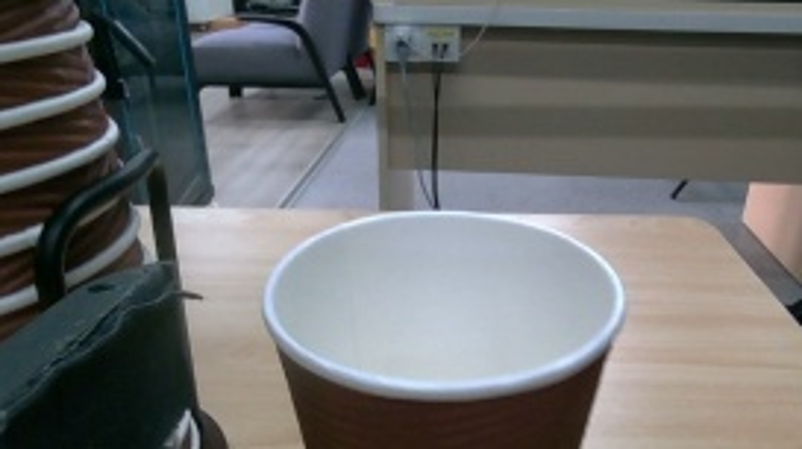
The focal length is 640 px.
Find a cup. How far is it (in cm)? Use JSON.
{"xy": [442, 312], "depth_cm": 20.5}
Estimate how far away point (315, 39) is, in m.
3.27
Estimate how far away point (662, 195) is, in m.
2.39
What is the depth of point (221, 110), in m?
3.44
